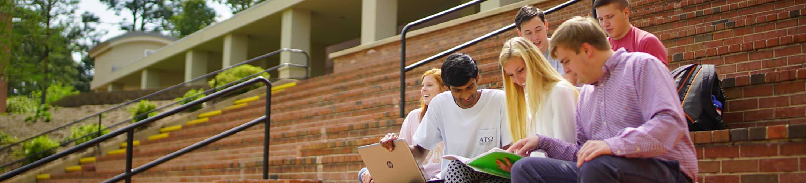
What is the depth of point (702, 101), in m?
3.324
